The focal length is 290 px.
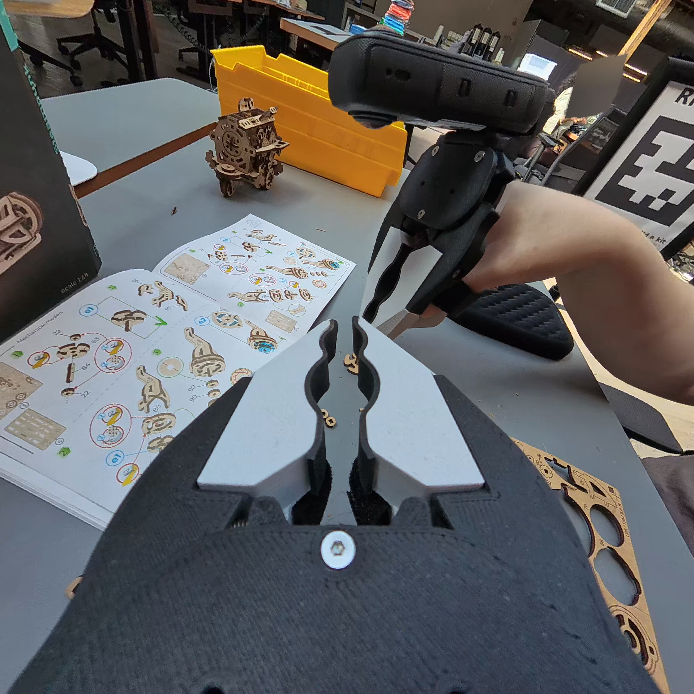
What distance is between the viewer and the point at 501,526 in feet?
0.186

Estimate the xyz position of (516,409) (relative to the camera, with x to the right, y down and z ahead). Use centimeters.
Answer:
(15.7, 5.8, 26.9)

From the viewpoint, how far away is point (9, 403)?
155mm

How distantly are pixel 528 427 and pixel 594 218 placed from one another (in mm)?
170

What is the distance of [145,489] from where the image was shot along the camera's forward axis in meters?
0.063

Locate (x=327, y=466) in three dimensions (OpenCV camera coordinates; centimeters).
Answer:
(-1.2, 7.6, 18.4)

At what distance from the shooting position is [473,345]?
0.312 m

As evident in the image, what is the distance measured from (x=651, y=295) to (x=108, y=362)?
378 millimetres

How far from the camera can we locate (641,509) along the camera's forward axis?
23.6cm

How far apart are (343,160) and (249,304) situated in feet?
1.112

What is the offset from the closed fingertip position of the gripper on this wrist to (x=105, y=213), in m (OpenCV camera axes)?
(-0.230, -0.113, 0.125)

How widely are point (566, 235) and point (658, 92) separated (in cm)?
66.1

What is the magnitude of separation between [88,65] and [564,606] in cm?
409.6

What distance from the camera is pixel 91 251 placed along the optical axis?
216 mm

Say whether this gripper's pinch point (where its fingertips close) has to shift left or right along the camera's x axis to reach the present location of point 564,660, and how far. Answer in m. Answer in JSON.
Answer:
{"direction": "right", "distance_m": 0.030}

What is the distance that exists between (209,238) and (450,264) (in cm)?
24.1

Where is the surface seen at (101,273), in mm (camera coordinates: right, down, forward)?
(-196, -59, 233)

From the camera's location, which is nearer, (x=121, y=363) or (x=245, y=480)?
(x=245, y=480)

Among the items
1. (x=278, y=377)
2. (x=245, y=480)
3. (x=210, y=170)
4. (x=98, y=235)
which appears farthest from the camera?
(x=210, y=170)

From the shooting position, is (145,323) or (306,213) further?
(306,213)

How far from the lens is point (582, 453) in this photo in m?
0.258

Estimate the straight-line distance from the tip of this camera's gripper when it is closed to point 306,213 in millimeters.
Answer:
295

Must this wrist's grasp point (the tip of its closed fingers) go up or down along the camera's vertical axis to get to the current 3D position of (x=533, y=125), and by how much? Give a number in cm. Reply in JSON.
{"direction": "up", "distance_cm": 11.0}

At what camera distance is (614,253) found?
0.638 ft

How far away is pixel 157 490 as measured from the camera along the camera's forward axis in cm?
6.3

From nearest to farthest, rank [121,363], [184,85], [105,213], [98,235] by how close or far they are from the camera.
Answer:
[121,363], [98,235], [105,213], [184,85]

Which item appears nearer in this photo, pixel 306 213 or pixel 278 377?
pixel 278 377
